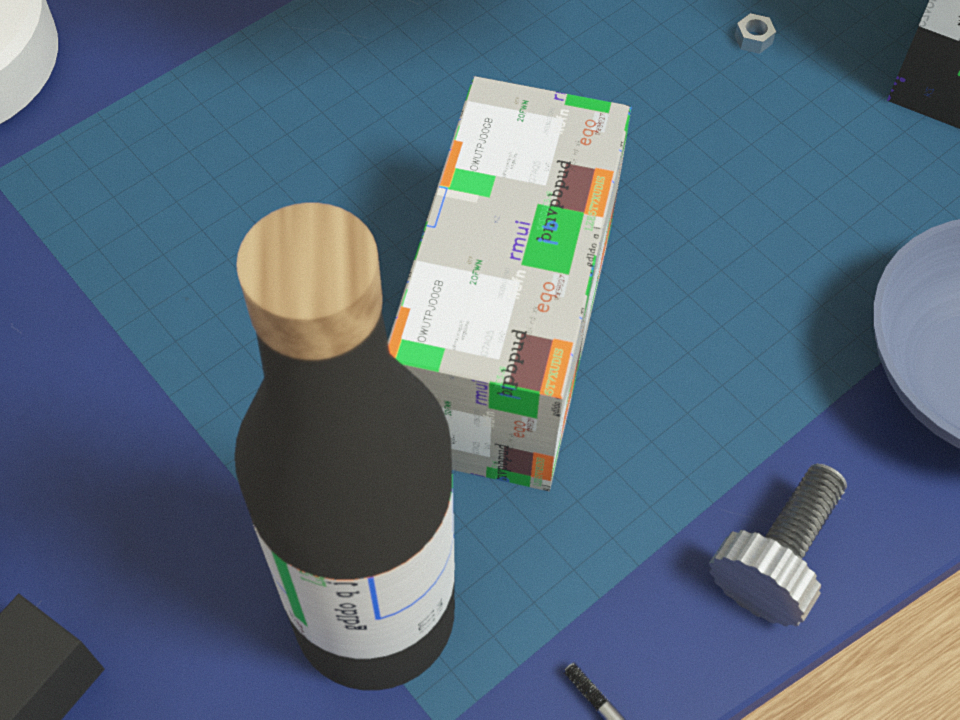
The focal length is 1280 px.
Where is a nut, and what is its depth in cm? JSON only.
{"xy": [757, 27], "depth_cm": 61.7}
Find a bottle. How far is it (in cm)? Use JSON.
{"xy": [343, 456], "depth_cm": 31.9}
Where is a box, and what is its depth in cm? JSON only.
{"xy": [512, 273], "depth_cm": 45.6}
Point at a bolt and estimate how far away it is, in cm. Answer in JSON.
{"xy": [592, 693], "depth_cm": 45.5}
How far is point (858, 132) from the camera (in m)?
0.590
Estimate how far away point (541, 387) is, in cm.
43.3
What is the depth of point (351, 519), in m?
0.334
